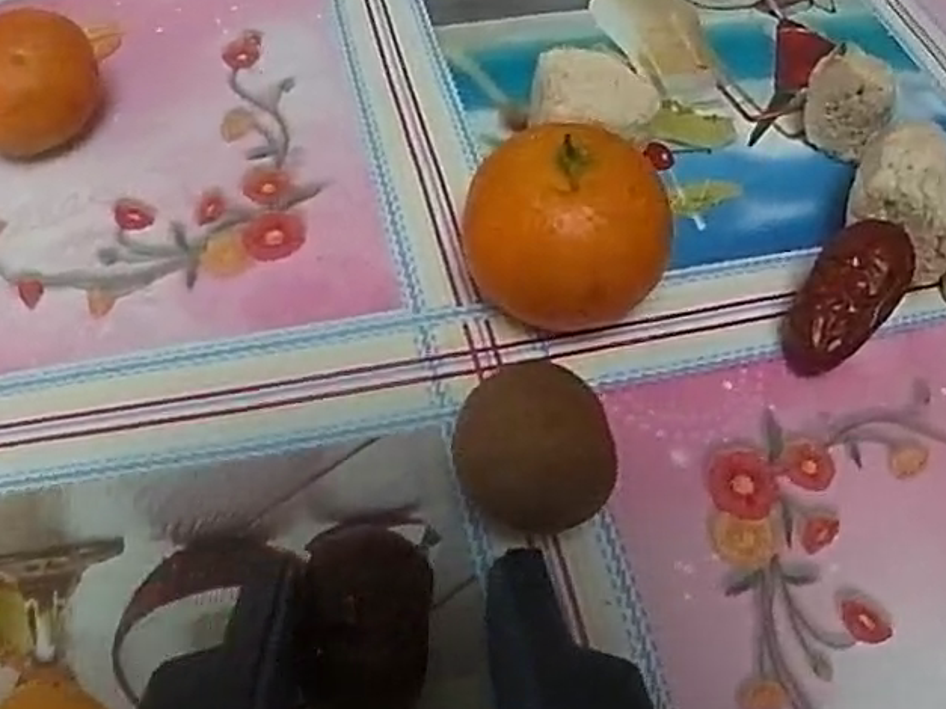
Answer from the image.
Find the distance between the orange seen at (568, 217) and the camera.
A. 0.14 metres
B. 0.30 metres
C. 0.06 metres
A. 0.14 metres
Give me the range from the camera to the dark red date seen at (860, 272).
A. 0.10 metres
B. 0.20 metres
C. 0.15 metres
C. 0.15 metres
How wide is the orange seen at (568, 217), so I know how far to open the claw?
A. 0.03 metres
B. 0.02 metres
A. 0.03 metres
